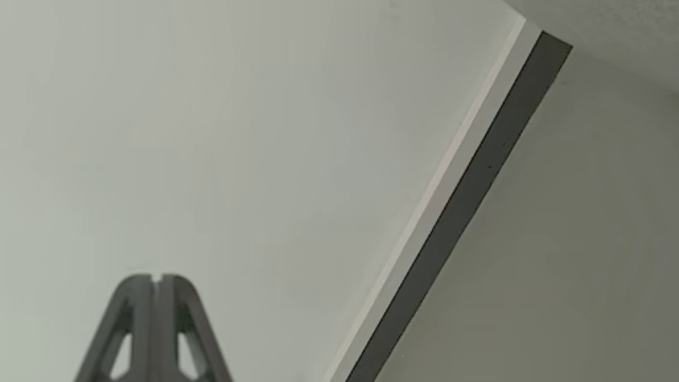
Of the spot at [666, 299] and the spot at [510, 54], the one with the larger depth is the spot at [510, 54].
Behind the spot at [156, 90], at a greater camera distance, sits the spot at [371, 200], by 5.6 inches.
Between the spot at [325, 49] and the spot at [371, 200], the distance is 7.5 inches.
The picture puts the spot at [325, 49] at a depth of 27.0 inches.
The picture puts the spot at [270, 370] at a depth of 33.6 inches.
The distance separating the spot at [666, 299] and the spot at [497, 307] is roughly 7.6 inches.
